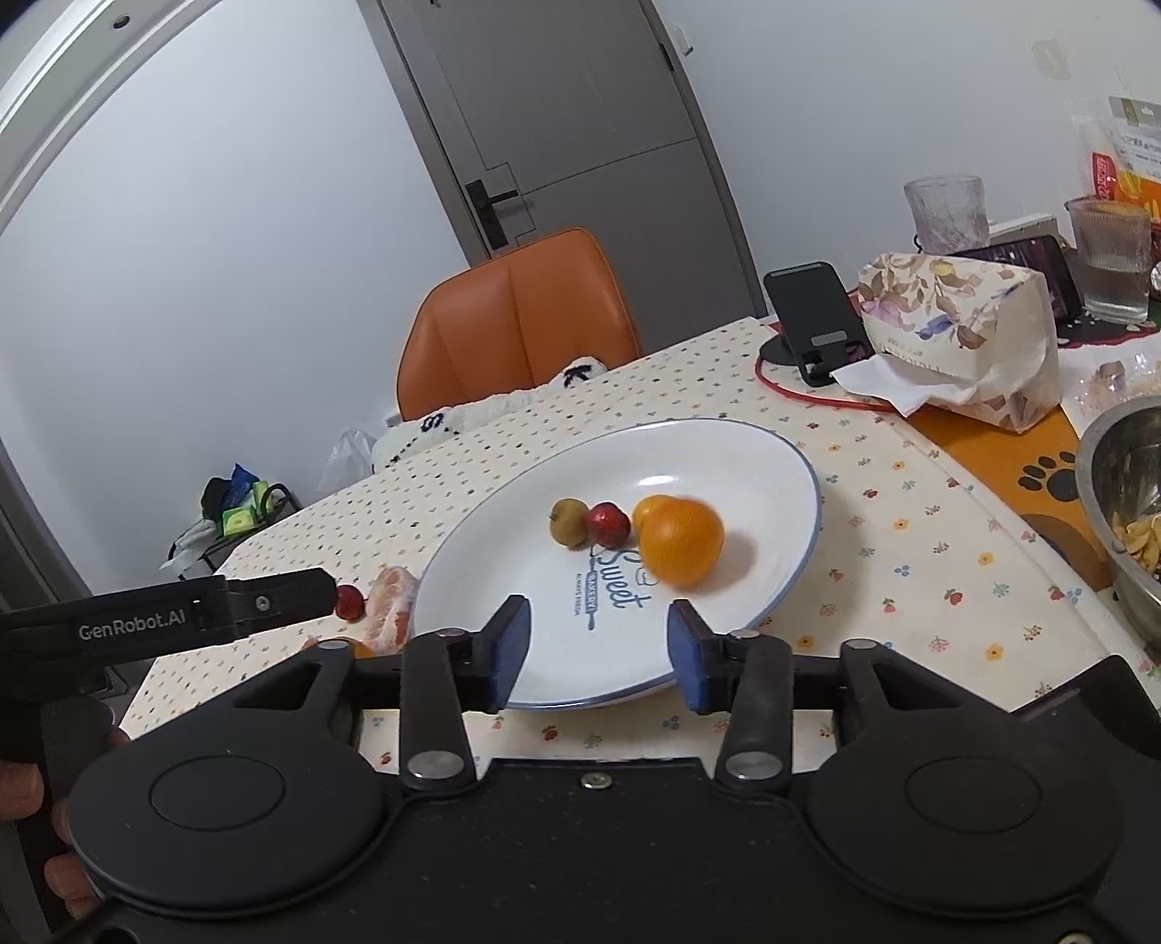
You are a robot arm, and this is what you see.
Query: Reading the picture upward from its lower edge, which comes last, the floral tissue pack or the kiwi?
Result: the floral tissue pack
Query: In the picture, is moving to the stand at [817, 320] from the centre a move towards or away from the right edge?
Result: towards
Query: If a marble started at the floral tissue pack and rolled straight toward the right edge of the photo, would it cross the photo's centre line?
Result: no
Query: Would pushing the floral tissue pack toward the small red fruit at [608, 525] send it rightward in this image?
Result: no
